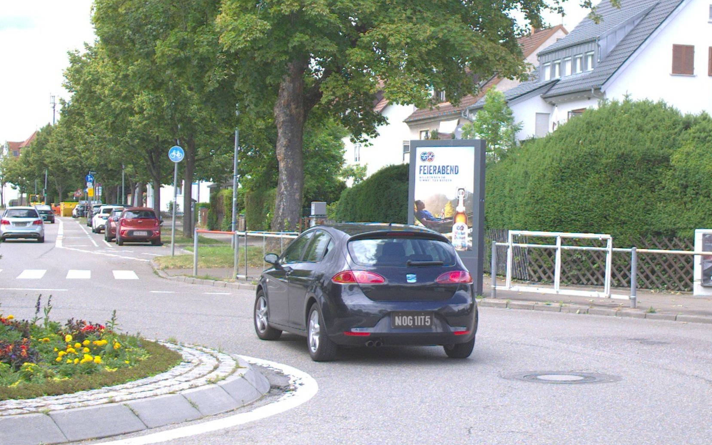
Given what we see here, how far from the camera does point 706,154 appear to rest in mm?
25333

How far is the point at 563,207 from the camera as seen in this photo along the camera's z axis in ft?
87.1

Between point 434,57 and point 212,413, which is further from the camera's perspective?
point 434,57

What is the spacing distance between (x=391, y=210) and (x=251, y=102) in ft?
15.9

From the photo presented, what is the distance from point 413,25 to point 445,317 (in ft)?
60.6

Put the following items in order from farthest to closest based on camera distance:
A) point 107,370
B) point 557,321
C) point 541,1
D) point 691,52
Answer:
point 691,52 > point 541,1 > point 557,321 > point 107,370

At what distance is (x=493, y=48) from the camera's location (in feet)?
113

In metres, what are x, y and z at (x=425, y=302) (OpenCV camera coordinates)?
(0.69, 0.79, 14.60)

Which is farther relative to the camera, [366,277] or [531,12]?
[531,12]

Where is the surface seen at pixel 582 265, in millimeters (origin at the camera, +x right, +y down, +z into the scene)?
(4066, 758, 26483)

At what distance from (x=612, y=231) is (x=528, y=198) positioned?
2.03 m

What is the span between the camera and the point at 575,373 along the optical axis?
14.7 meters

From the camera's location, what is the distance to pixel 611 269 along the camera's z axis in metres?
26.3

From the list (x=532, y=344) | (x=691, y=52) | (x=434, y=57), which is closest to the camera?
(x=532, y=344)

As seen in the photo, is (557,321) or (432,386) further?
(557,321)

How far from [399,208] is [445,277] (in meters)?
24.6

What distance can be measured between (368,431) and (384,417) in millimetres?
621

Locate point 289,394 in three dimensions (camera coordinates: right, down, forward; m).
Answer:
(-0.59, 1.52, 13.16)

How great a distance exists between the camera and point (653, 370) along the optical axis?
50.0 feet

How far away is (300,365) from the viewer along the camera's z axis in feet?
50.5

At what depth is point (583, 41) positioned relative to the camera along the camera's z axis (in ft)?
227

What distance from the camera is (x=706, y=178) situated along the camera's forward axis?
25.2 meters

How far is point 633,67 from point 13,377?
2089 inches
